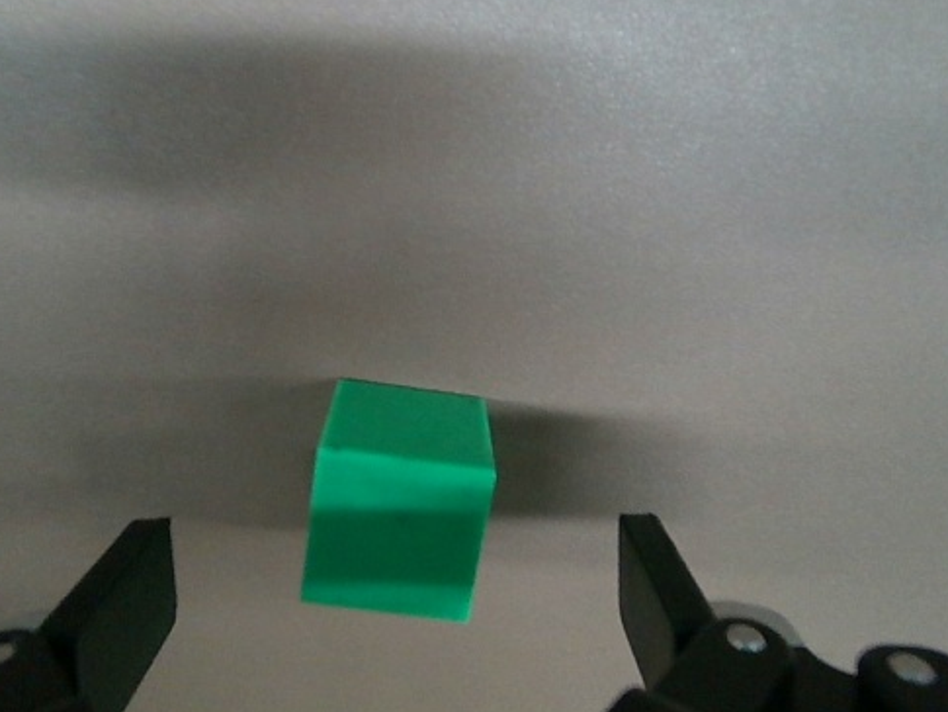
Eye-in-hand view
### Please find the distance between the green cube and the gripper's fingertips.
approx. 2.6 cm

